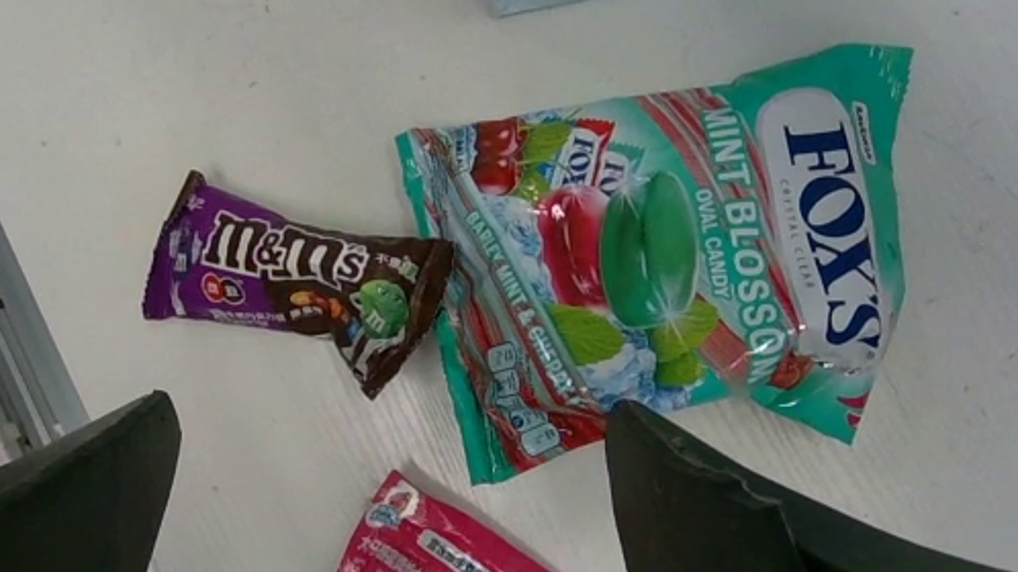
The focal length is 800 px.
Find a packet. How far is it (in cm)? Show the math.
Location: (675, 250)
Opposite edges: (440, 322), (898, 232)
Size in pixels = √((898 − 440)² + (322 − 232)²) = 467 px
Actual size ≈ 15.3 cm
Distance = focal length × actual size / size in pixels = 800 × 15.3 / 467 = 26.2 cm
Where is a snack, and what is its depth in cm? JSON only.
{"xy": [234, 264], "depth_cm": 30.1}
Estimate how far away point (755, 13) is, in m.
0.284
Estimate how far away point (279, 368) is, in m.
0.328
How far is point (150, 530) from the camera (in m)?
0.136
